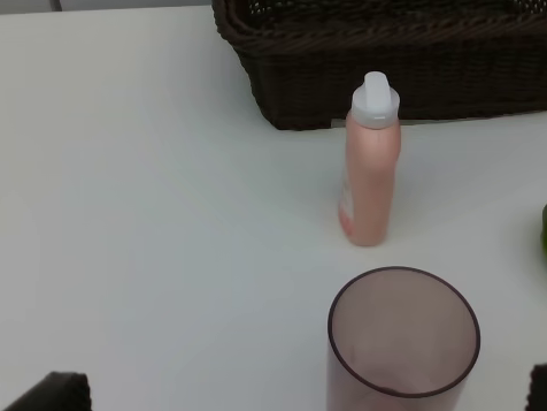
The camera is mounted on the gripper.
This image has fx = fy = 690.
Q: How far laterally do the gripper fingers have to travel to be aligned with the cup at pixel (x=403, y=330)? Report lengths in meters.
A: Just about 0.059 m to the right.
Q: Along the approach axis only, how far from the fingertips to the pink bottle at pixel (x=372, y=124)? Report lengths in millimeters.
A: 294 mm forward.
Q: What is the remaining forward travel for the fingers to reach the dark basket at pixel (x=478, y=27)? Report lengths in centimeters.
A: 37.6 cm forward.
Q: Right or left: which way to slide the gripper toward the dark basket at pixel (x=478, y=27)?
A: Hmm, right.
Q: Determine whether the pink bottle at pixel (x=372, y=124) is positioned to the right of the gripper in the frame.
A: yes
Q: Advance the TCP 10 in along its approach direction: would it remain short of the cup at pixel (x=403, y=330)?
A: no
